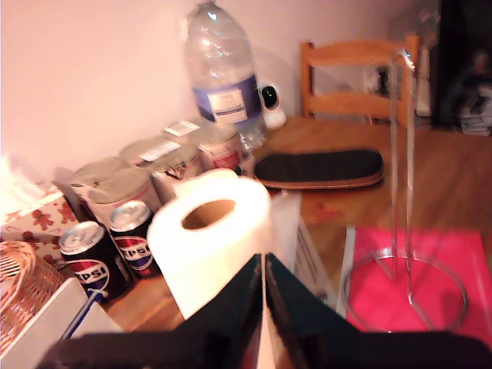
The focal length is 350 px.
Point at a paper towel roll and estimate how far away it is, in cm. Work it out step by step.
Pixel: (198, 257)
Edges: (160, 269), (269, 212)
Apparent span = √((269 − 160)² + (269 − 212)²) = 123 px
Real span ≈ 9.2 cm
Depth = focal length × real span ÷ apparent span = 350 × 9.2 ÷ 123 = 26.2 cm
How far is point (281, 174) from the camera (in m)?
0.655
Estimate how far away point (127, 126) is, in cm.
74.7
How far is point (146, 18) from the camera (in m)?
0.721
